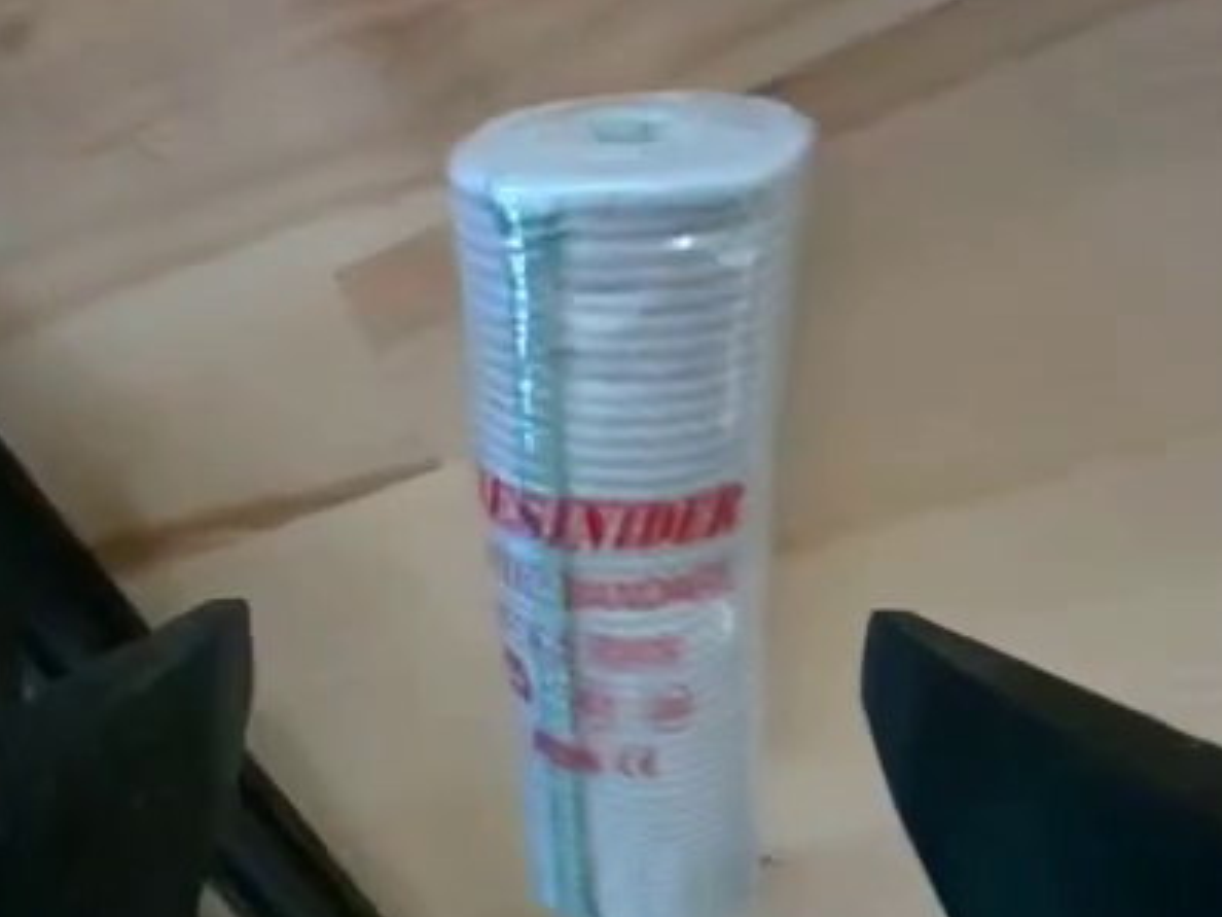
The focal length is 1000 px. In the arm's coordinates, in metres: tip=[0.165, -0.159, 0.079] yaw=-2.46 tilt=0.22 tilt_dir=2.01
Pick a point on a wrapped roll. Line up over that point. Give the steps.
Wrapped roll: pixel (627, 507)
Where the gripper would land: (567, 480)
Offset right in the picture ≈ 0.009 m
Offset up in the picture ≈ -0.005 m
Picture right, in the arm's axes = (cos(yaw), sin(yaw)) = (cos(-2.46), sin(-2.46)) = (-0.777, -0.630)
Picture up, in the arm's axes = (-sin(yaw), cos(yaw)) = (0.630, -0.777)
Move = offset right × picture right + offset up × picture up = 0.009 × (-0.777, -0.630) + (-0.005) × (0.630, -0.777) = (-0.010, -0.002) m
New position = tip + move = (0.165, -0.159) + (-0.010, -0.002) = (0.155, -0.161) m
Distance to move = √((-0.010)² + (-0.002)²) = 0.010 m
Lined up already (within 0.02 m)? 0.010 < 0.02, so yes
